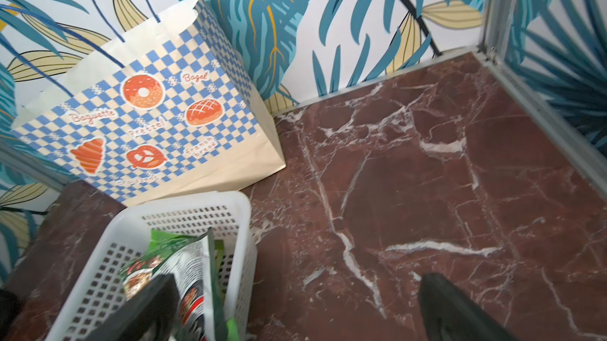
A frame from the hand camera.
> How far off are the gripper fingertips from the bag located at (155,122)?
Around 34 centimeters to the bag located at (155,122).
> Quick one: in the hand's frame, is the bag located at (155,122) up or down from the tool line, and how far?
In the gripper's own frame, the vertical correction needed to align with the bag located at (155,122) is 6 centimeters down.
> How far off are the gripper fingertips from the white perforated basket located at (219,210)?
Around 31 centimeters to the white perforated basket located at (219,210).
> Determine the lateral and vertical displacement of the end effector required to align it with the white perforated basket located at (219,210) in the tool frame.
The sideways and vertical offset from the gripper's axis to the white perforated basket located at (219,210) is 12 centimeters to the left and 17 centimeters down.
